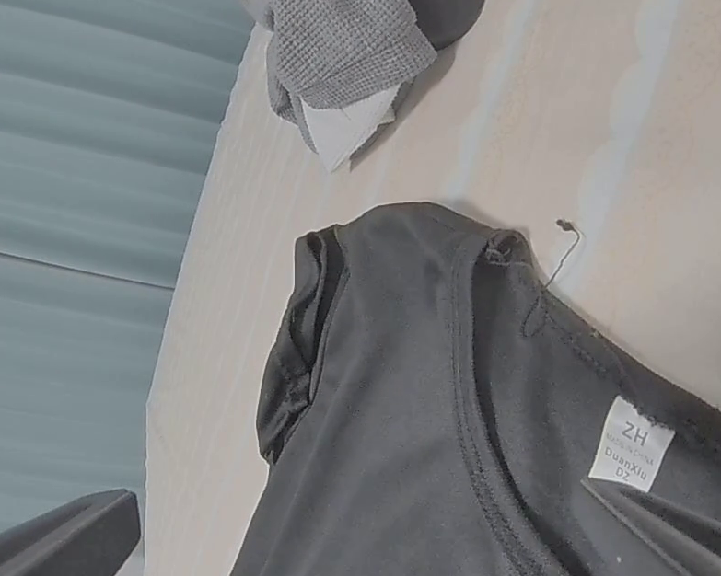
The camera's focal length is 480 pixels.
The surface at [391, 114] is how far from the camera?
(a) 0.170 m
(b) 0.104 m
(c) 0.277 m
(c) 0.277 m
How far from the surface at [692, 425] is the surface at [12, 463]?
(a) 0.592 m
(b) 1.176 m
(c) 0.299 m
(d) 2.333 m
(d) 2.333 m
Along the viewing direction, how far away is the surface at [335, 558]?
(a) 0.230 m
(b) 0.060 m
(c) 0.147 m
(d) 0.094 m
(a) 0.230 m
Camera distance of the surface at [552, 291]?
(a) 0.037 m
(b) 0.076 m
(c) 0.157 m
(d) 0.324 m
(c) 0.157 m
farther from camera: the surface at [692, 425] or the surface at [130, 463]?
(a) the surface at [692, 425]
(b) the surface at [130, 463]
(b) the surface at [130, 463]
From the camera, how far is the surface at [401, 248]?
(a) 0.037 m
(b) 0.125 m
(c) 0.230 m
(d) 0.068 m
(c) 0.230 m
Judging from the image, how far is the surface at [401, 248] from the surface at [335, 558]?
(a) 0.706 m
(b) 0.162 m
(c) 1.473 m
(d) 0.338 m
(b) 0.162 m
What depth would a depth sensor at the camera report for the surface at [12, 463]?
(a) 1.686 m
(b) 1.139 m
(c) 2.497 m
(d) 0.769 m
(a) 1.686 m
